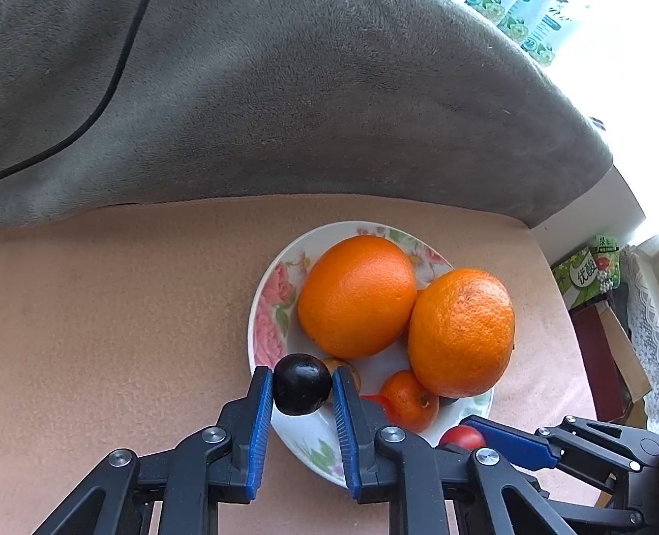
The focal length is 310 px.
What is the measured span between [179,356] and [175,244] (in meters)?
0.076

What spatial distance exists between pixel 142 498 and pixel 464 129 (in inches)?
10.51

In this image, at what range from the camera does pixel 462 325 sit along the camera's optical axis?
5.29 inches

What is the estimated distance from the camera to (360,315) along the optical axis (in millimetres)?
154

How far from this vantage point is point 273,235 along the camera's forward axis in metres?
0.220

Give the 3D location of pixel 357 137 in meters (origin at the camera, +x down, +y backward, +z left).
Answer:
(-0.082, -0.186, -0.018)

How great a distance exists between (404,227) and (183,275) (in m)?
0.186

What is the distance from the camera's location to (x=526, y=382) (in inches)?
9.81

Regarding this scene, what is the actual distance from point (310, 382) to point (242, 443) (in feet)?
0.138

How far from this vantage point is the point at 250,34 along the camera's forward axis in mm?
109

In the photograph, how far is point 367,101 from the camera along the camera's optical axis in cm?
15.9

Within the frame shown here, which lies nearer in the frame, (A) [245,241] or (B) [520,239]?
(A) [245,241]

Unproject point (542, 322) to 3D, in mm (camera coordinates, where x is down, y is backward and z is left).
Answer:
(59, -307, -255)

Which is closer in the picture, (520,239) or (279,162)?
(279,162)

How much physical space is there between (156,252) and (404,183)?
20.2 cm

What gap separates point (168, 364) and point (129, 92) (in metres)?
0.151

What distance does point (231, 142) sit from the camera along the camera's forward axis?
0.151m

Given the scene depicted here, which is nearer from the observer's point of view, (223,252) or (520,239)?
(223,252)

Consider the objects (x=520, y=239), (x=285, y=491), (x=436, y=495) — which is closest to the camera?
(x=436, y=495)

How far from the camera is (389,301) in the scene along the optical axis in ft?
0.519

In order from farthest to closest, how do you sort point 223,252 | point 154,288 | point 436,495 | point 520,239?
point 520,239 > point 223,252 > point 154,288 > point 436,495

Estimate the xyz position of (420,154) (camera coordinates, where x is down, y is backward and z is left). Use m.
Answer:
(-0.086, -0.220, -0.070)

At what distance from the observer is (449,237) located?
294 millimetres
